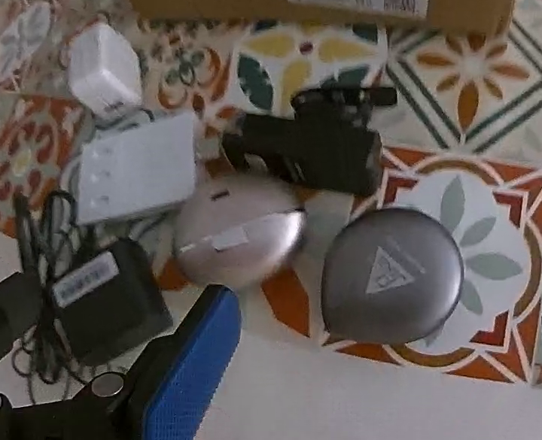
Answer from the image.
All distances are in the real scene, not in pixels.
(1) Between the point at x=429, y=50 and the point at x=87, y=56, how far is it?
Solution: 18.8 cm
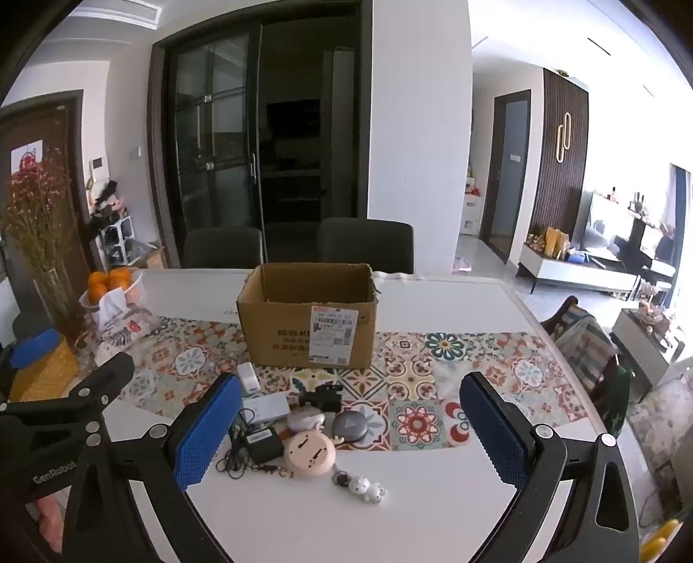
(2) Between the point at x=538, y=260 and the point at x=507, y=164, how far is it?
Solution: 175.9 cm
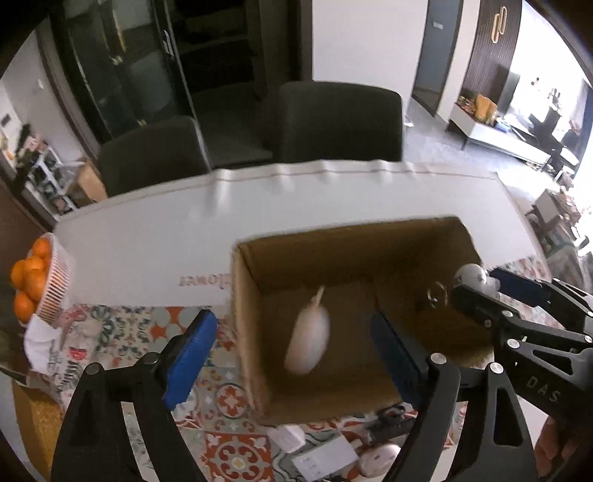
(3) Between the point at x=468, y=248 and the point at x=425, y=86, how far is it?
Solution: 369.8 cm
